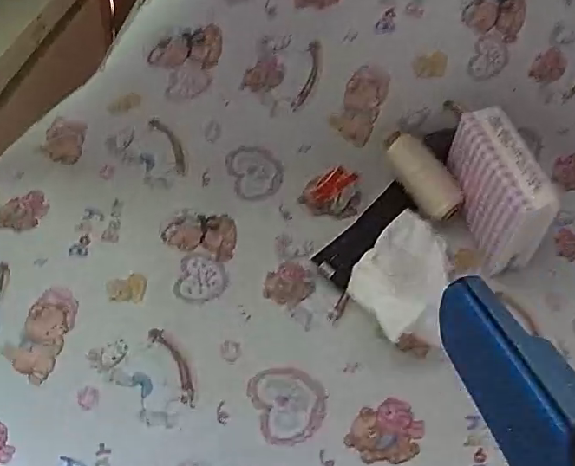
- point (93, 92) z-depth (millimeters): 241
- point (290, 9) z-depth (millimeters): 244
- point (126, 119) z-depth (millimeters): 270
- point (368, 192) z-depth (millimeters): 292
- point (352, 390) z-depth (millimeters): 222
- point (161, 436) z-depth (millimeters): 200
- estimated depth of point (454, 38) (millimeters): 259
